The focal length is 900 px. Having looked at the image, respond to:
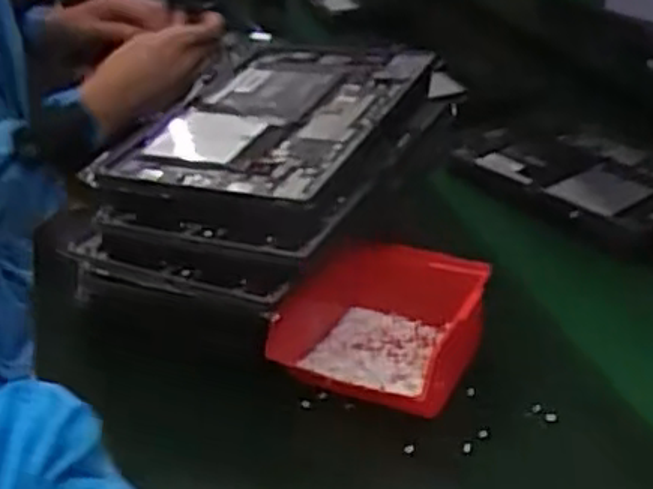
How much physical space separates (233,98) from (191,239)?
17.1 cm

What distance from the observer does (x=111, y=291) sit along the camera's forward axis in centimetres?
69.2

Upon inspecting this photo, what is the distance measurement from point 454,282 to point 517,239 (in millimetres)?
224

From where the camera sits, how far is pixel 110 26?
105.4cm

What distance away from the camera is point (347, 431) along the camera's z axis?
61.1 centimetres

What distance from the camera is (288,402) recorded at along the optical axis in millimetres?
623

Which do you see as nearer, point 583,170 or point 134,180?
point 134,180

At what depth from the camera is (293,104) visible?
2.309 ft

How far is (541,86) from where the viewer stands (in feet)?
3.637

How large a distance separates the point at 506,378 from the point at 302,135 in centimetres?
22.6

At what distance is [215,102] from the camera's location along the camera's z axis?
2.384 ft

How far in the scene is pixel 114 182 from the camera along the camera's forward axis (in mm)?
618

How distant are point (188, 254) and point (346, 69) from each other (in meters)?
0.250

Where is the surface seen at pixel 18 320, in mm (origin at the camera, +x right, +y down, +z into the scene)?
(-326, 80, 953)

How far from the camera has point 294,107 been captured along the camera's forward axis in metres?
0.698

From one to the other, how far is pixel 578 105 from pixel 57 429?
78.2 centimetres

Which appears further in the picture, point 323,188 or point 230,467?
point 230,467

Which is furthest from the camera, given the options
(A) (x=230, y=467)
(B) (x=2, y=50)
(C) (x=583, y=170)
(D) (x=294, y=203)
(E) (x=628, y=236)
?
(B) (x=2, y=50)

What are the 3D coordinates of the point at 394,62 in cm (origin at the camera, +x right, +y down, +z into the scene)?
(5.7, -15.3, 75.2)

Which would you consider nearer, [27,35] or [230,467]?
[230,467]

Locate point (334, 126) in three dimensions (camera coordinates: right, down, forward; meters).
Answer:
(0.006, -0.087, 0.662)

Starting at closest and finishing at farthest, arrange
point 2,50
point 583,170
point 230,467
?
point 230,467 → point 583,170 → point 2,50

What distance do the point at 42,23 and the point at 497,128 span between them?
1.882 ft
